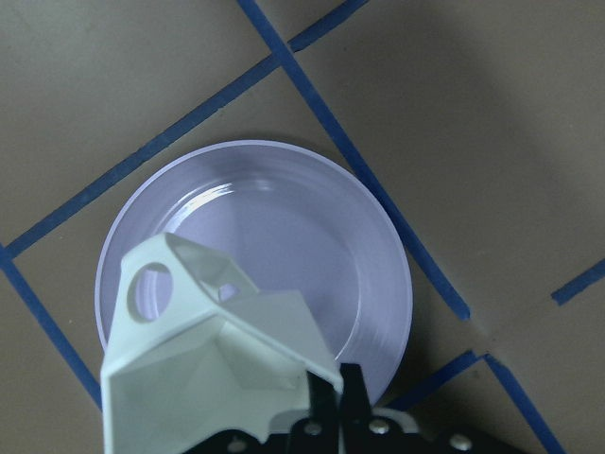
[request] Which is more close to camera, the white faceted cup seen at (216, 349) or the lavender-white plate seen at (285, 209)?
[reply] That's the white faceted cup.
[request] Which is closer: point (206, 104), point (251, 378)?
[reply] I'd say point (251, 378).
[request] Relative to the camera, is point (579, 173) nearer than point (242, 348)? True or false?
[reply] False
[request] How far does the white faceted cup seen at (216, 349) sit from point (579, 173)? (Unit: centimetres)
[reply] I get 25.7 cm.
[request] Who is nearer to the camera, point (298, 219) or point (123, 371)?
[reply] Closer: point (123, 371)
